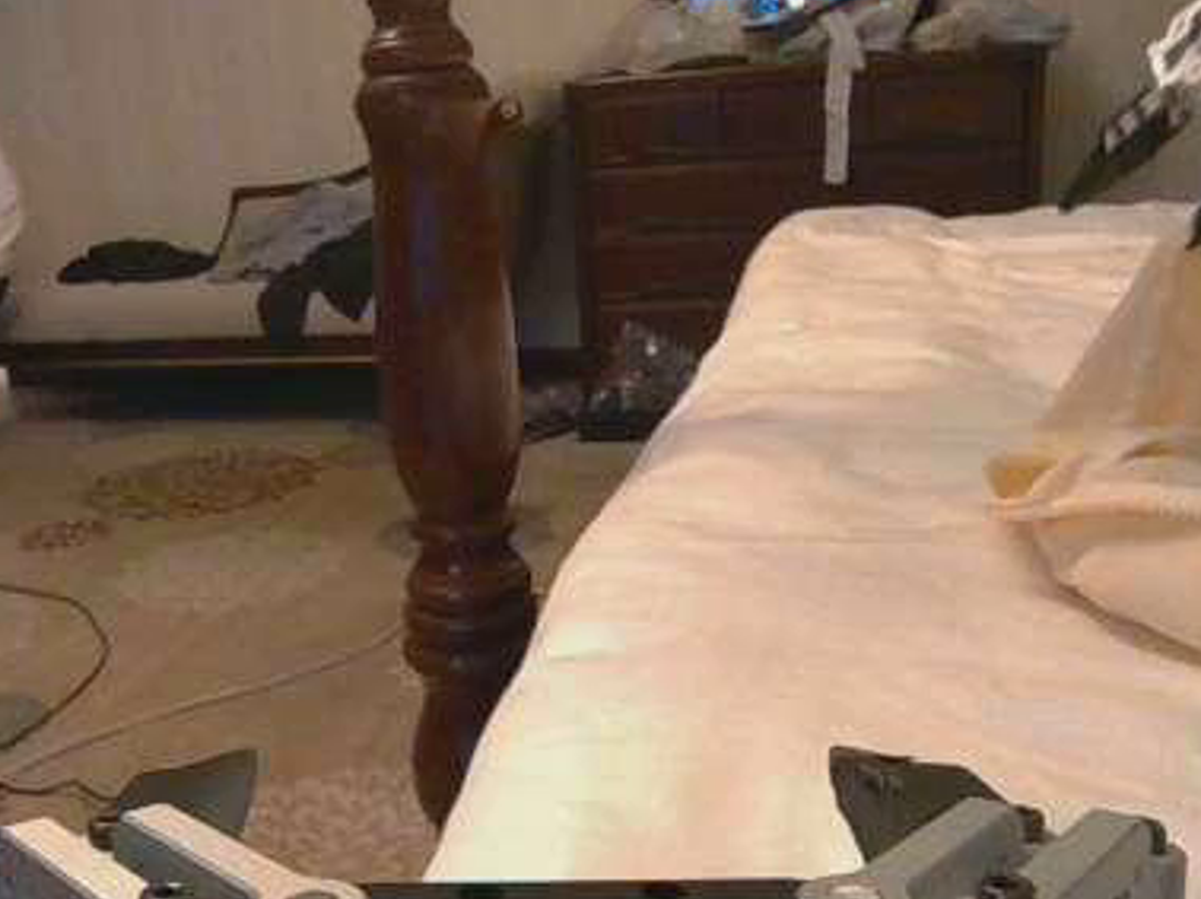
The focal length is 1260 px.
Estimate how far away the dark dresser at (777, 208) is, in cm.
314.2
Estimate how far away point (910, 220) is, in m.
1.684
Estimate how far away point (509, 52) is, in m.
3.779
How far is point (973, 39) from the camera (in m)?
3.038
